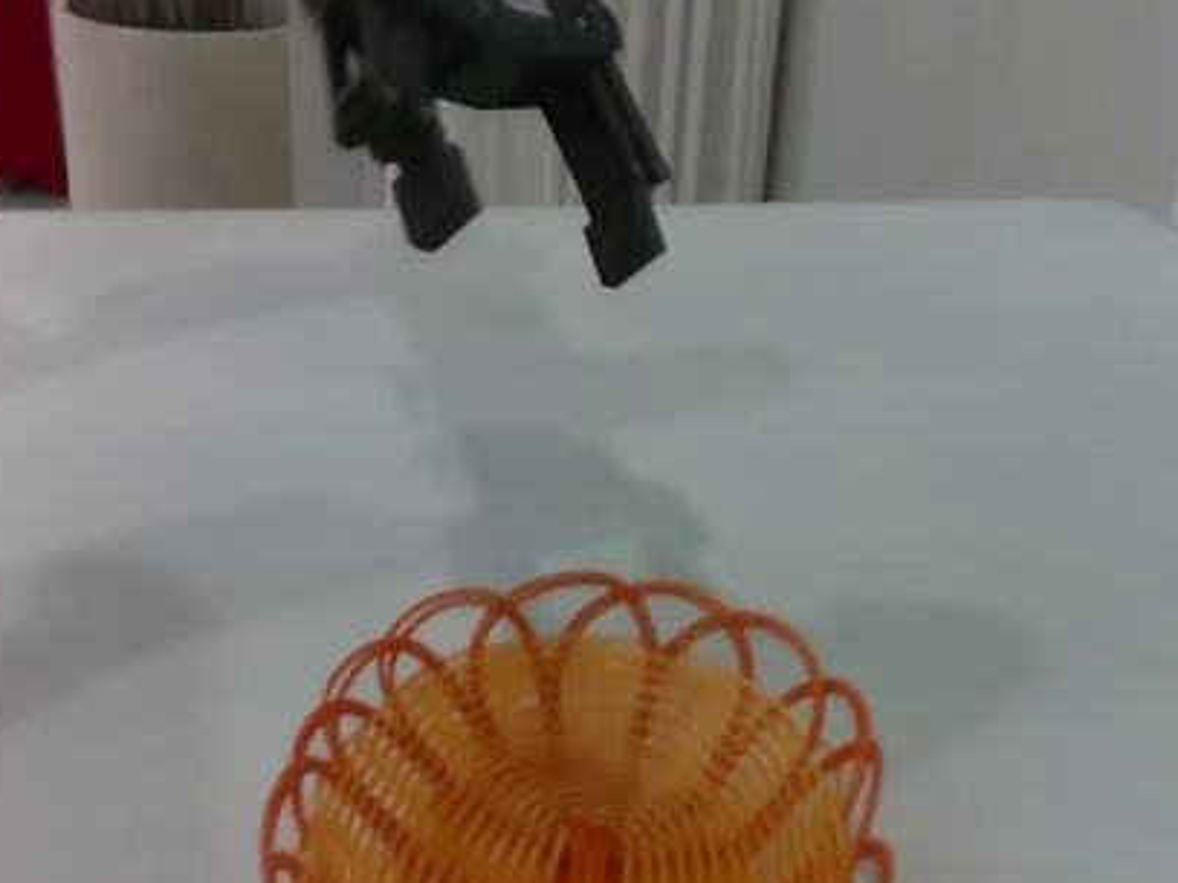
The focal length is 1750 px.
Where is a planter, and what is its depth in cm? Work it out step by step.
Location: (175, 117)
Endpoints: (65, 98), (287, 98)
Size in the image = 287 − 65 = 222 px
Actual size ≈ 29.6 cm
Distance = focal length × actual size / size in the image = 1750 × 29.6 / 222 = 233.3 cm
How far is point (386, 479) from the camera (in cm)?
59.3
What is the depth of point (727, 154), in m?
1.877
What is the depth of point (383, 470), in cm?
59.8
